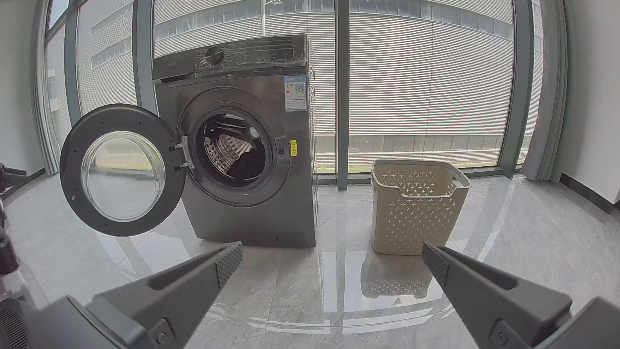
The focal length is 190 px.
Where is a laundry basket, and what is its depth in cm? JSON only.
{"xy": [419, 198], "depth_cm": 62.9}
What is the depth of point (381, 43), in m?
1.079
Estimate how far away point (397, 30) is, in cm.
105.0
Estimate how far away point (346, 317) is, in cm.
49.7
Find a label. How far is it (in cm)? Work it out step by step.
Position in the image: (295, 83)
Edges: (294, 75), (295, 111)
Size in pixels = √((295 - 294)² + (111 - 75)²) = 36 px
True size ≈ 10.9 cm
Depth = focal length × true size / size in pixels = 190 × 10.9 / 36 = 57.5 cm
